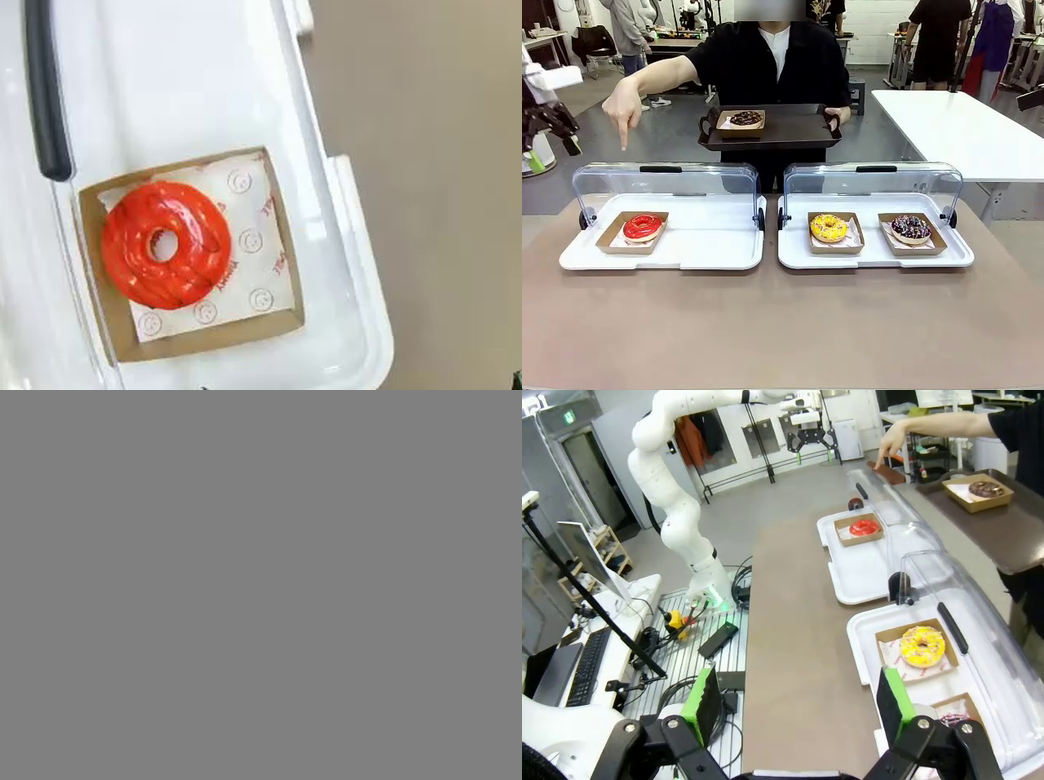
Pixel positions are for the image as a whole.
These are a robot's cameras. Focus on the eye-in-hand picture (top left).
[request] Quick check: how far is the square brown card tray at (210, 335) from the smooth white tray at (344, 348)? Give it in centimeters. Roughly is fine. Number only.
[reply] 10
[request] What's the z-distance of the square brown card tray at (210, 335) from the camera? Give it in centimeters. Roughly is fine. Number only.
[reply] 38
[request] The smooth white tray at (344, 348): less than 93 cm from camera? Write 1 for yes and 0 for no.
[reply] 1
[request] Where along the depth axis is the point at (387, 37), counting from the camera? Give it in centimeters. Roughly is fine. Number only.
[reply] 40
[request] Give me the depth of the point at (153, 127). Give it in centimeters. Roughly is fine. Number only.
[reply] 40
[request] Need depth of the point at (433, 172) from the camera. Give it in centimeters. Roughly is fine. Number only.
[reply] 40
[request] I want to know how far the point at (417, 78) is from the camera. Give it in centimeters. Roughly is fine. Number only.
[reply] 40
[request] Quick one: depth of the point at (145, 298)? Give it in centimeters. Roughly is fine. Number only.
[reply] 36
